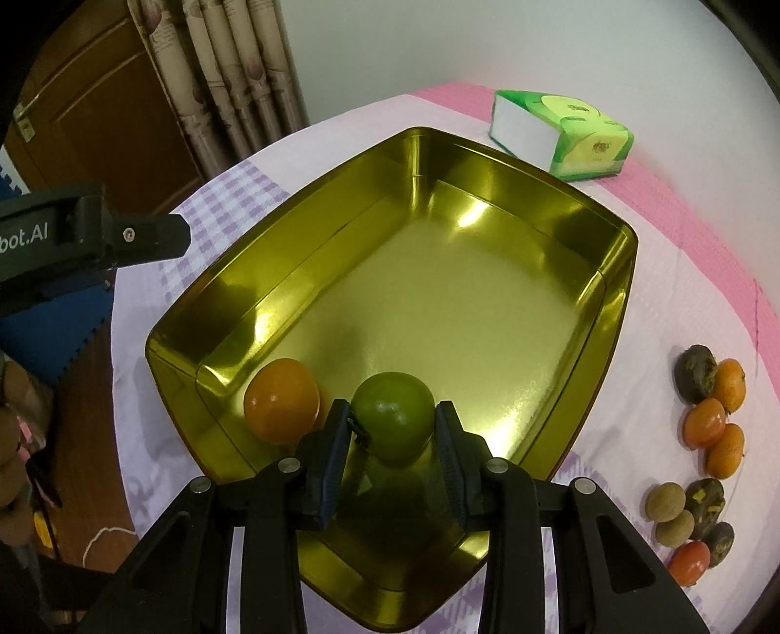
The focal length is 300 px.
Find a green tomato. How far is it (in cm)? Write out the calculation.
Location: (394, 408)
Edge pixels: (357, 419), (434, 419)
Size in pixels = 434 - 357 = 77 px
True size ≈ 2.8 cm
Distance = focal length × true size / size in pixels = 300 × 2.8 / 77 = 10.9 cm
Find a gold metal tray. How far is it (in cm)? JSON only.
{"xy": [437, 258], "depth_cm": 18.3}
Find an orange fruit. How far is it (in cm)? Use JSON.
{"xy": [282, 395], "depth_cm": 11.9}
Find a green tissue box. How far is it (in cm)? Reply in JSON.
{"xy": [561, 135], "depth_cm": 17.6}
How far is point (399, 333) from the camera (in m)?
0.16
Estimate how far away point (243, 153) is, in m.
0.78
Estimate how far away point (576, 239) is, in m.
0.17
